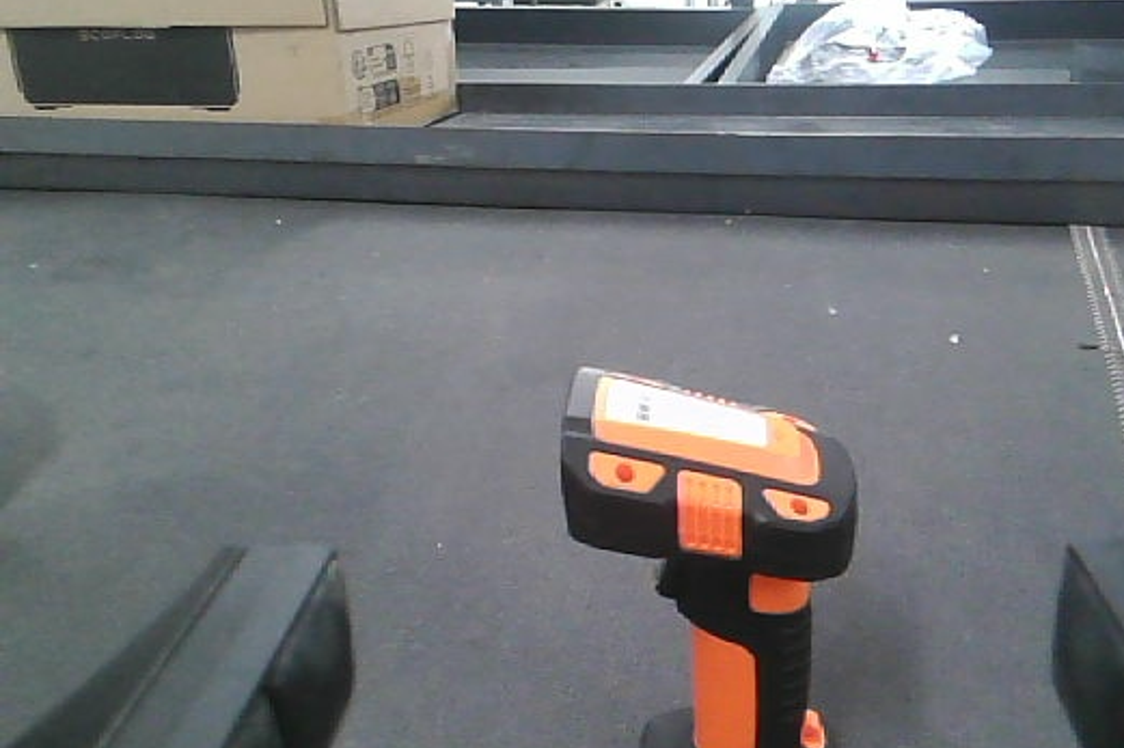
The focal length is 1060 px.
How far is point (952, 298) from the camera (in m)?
0.805
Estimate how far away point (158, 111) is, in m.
1.100
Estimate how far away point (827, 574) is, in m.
0.353
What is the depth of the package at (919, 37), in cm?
167.4
